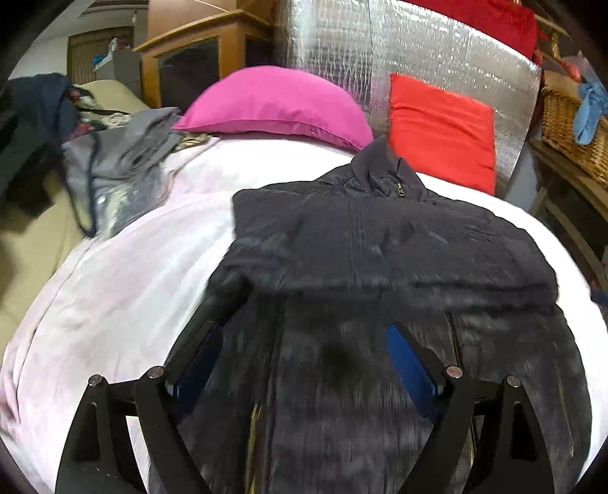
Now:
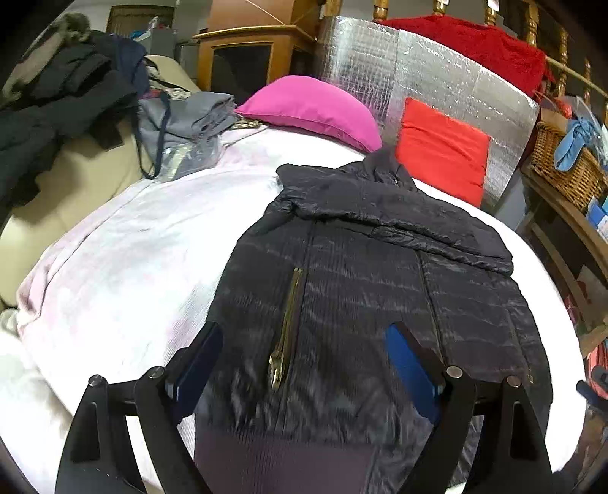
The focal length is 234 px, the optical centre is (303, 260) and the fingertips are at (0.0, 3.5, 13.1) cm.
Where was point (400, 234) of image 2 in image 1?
[422, 294]
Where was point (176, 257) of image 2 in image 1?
[114, 366]
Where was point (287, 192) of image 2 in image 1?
[235, 252]
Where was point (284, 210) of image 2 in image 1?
[231, 288]
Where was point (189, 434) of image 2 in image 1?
out of view
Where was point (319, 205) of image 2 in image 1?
[285, 272]
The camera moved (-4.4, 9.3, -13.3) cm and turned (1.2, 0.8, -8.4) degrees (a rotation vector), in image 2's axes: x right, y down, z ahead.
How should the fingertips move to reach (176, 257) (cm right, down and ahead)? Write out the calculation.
Same point in image 1: (114, 366)
Lens distortion: too large to triangulate
Estimated depth ≈ 27.6 cm
Right of the camera ≈ -16.7 cm
Down from the camera ≈ -0.4 cm
From the fingertips = (right, down, depth) - fingertips = (-16.7, -0.4, 27.6) - (0.0, 3.5, 13.1) = (-16.7, -3.9, 14.5) cm
Would the fingertips close on that exact spot? no
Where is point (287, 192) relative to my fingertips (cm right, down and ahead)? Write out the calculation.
Same point in image 1: (235, 252)
Lens distortion: small
With the camera's turn undone = (235, 252) rotated by (-1.2, -0.8, 8.4) degrees = (233, 247)
Shift in y = 247 - 192 = 55 px
Pixels from centre = 247 - 260 = -13 px
Depth = (focal length * move down - pixels from centre * move ahead) / shift = (234 * 9.3 - (-13) * (-13.3)) / 55 = (2176.2 - 172.9) / 55 = 2003.3 / 55 = 36.4 cm
Right of the camera ≈ -2.6 cm
Down from the camera ≈ -11.0 cm
From the fingertips = (right, down, depth) - fingertips = (-2.6, -11.0, 36.4) - (0.0, 3.5, 13.1) = (-2.6, -14.5, 23.3) cm
Would the fingertips close on that exact spot? no
